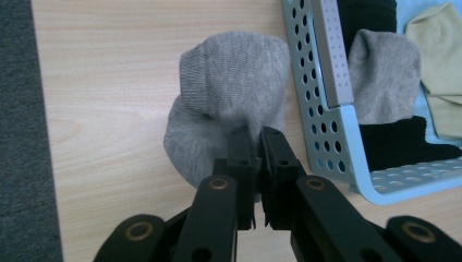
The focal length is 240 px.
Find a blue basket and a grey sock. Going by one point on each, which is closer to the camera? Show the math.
Blue basket: at (390, 186), depth ≈ 16.7 cm
Grey sock: at (384, 58), depth ≈ 21.6 cm
Compare the depths: 16.7 < 21.6
Closer: blue basket
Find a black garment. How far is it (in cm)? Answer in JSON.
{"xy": [397, 146], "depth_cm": 22.4}
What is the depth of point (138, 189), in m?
0.197
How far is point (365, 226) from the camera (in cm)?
5.4
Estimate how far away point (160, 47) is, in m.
0.207
